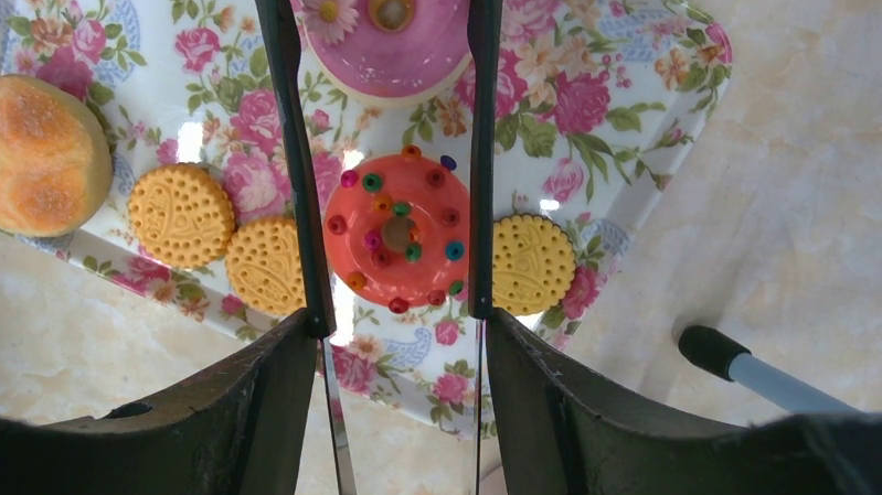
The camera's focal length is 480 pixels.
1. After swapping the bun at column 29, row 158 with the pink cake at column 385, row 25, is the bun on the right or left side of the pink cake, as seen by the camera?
right
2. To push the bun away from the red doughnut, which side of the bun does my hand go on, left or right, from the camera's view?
right
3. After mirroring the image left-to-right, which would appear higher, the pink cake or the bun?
the pink cake
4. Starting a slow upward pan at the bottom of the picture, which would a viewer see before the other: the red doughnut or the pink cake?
the red doughnut
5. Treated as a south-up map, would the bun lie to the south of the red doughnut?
yes
